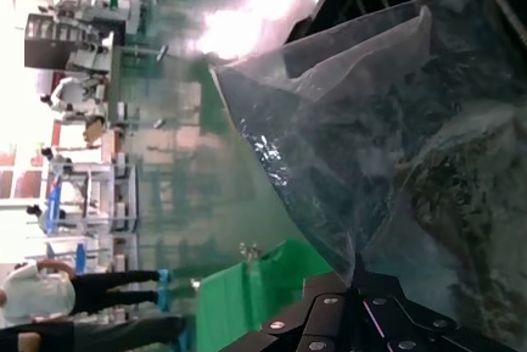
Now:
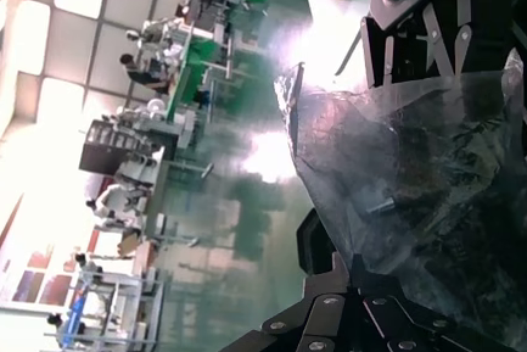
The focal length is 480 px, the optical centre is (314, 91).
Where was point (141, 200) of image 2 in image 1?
[99, 88]
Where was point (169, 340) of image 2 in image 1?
[150, 215]
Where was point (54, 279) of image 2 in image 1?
[23, 175]
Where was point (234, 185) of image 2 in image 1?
[191, 66]
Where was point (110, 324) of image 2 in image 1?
[89, 208]
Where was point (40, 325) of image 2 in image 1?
[20, 217]
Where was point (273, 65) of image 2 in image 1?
out of view
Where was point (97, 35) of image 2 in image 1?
out of view
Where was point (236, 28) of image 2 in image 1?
out of view
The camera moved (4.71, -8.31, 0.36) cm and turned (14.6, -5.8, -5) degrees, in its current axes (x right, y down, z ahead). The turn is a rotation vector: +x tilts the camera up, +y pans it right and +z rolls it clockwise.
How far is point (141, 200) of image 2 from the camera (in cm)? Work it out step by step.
Same point in image 1: (99, 88)
Lens distortion: small
With the camera's turn undone = (99, 88) rotated by (-14.6, 5.8, 5) degrees = (146, 194)
Disparity in y = 194 - 200 = -6 px, too small to triangulate
Depth by eye ~ 561.8 cm
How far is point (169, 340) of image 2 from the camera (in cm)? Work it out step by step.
Same point in image 1: (150, 215)
Lens distortion: small
With the camera's turn undone = (150, 215) rotated by (-14.6, 5.8, 5) degrees = (173, 337)
Disparity in x = 173 - 169 = 4 px, too small to triangulate
Depth by eye ~ 566.8 cm
